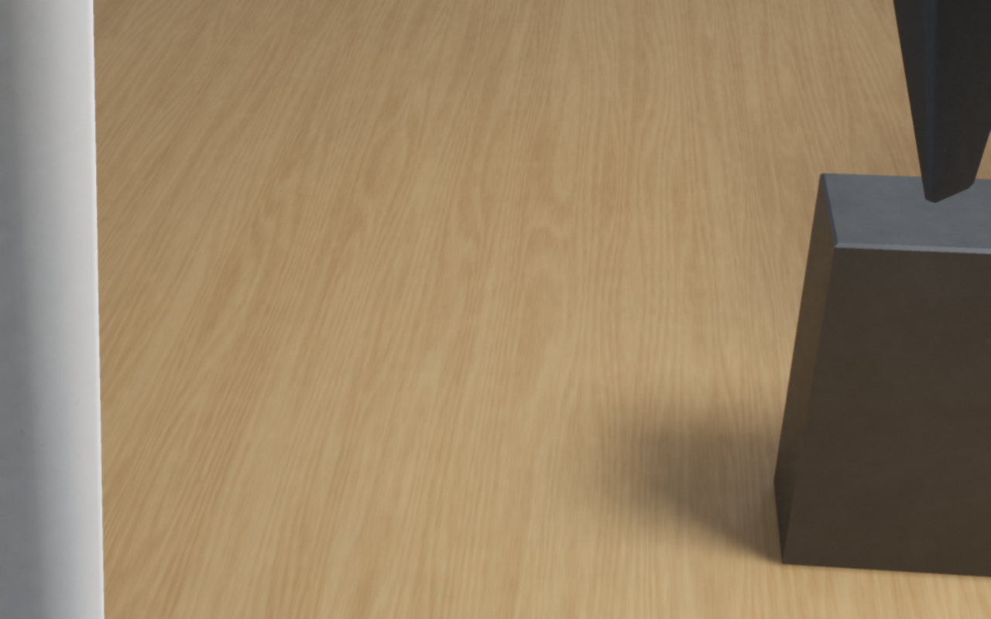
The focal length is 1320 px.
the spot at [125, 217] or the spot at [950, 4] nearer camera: spot at [950, 4]
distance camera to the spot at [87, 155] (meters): 0.245
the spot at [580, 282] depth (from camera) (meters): 2.344
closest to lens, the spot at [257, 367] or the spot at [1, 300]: spot at [1, 300]
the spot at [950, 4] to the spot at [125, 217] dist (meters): 2.370
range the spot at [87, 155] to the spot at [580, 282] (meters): 2.112
